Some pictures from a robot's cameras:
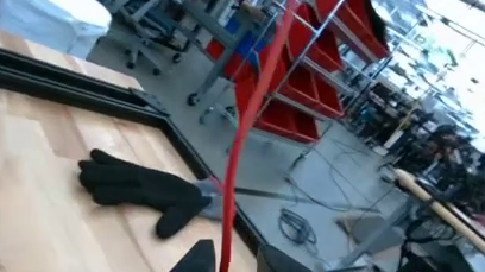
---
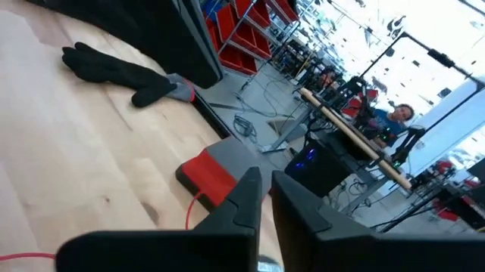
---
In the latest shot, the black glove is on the left.
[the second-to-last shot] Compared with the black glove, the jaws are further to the right in the image.
